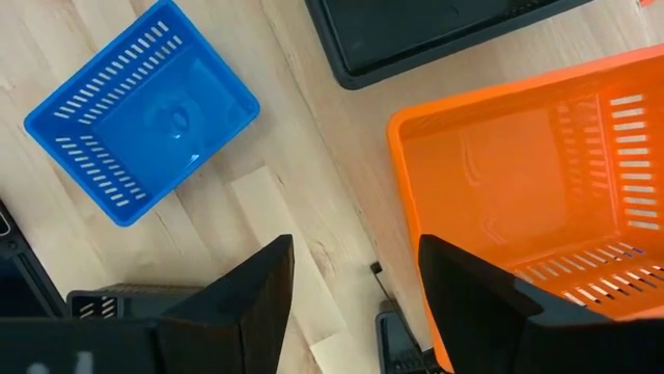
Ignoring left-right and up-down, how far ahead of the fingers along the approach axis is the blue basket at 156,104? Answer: It's 229 millimetres.
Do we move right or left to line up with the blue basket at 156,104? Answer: Pretty sure it's left.
